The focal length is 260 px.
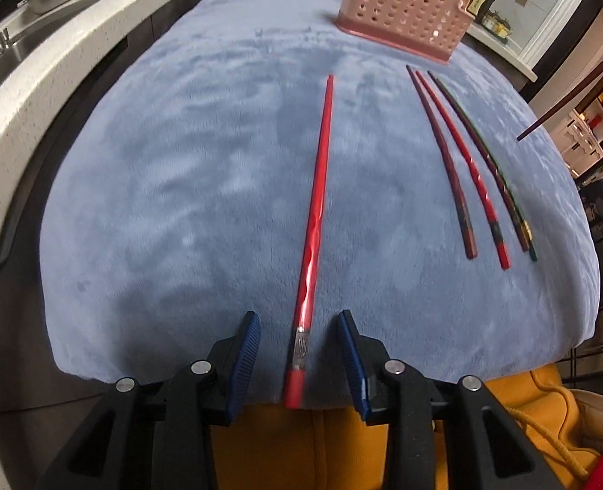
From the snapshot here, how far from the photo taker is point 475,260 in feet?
0.51

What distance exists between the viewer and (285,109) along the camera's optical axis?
0.17 meters

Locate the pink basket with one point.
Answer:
(408,11)

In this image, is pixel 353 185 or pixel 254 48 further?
pixel 254 48

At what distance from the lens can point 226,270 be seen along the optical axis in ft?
0.40

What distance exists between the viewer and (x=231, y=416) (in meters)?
0.06

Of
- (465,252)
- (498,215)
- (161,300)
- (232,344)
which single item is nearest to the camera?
(232,344)

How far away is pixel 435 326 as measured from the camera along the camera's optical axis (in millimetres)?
133

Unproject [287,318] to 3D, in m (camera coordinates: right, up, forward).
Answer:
(-0.007, -0.034, 0.120)

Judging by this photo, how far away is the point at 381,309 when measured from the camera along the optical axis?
0.13 meters

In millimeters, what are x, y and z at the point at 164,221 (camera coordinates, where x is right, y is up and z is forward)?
(-72, 13, 126)

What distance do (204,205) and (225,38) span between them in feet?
0.67

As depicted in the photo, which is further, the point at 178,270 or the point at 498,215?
the point at 498,215

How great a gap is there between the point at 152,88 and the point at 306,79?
12.4 cm

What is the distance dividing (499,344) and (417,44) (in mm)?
380

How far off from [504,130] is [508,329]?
26.9cm

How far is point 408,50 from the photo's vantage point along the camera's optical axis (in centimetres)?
27.5

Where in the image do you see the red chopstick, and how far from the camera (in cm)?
(317, 210), 14.4 cm

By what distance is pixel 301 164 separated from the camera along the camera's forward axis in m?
0.15
